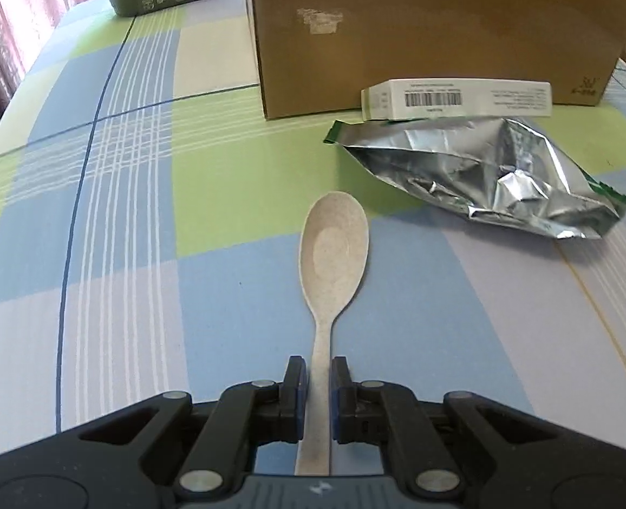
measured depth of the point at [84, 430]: 7.1 cm.
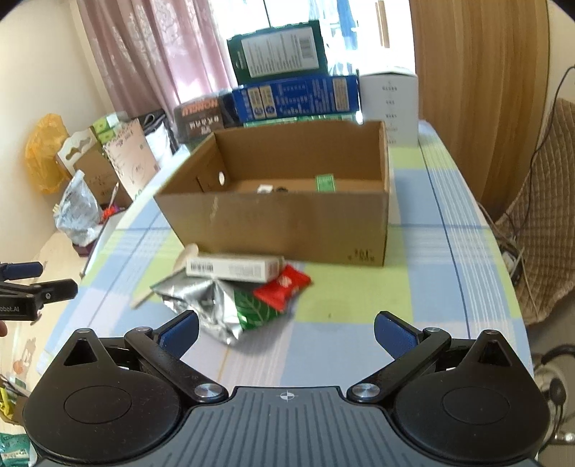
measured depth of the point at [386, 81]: 45.7 cm.
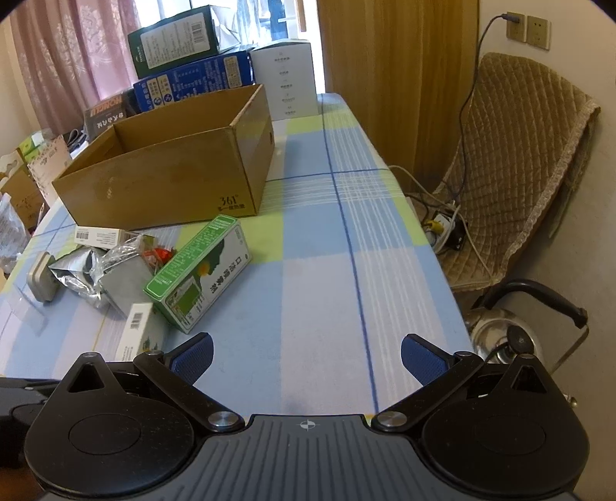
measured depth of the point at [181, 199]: 34.8 cm.
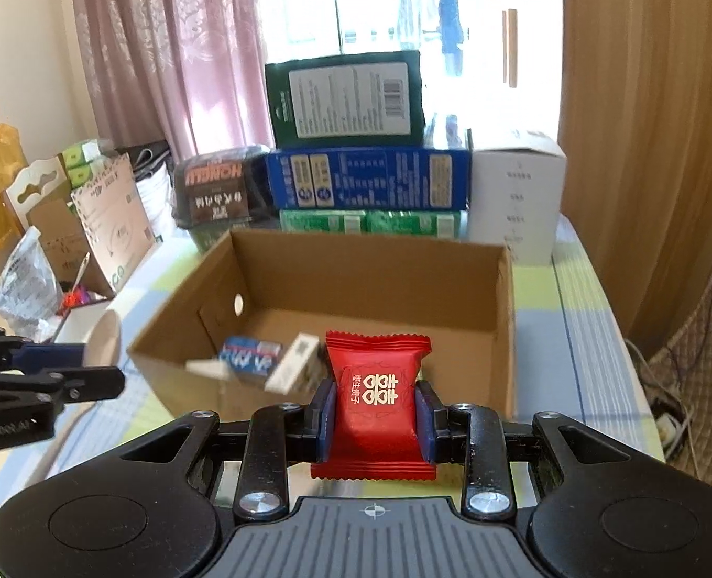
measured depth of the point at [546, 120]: 63.0 cm.
